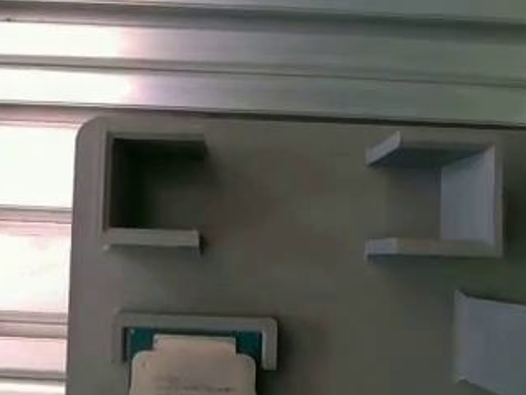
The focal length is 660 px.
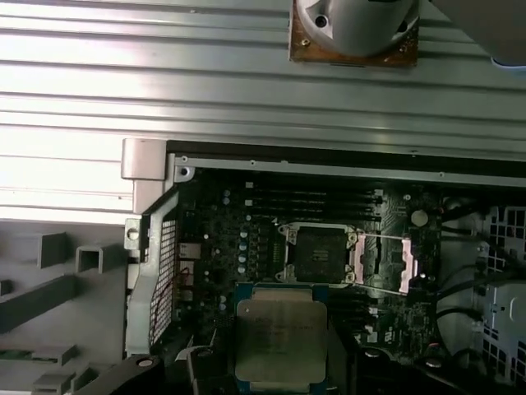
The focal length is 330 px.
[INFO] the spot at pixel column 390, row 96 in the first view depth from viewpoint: 25.8 cm
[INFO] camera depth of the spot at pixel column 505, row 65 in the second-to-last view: 26.3 cm
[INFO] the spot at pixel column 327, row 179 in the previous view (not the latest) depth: 24.6 cm
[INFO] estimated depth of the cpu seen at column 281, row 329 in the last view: 15.1 cm
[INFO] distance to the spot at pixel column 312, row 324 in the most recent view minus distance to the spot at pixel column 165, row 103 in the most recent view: -25.9 cm
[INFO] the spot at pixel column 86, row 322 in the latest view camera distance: 40.2 cm
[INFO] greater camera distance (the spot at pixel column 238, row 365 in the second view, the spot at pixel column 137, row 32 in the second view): the spot at pixel column 137, row 32 in the second view
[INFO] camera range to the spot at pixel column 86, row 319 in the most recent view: 40.2 cm
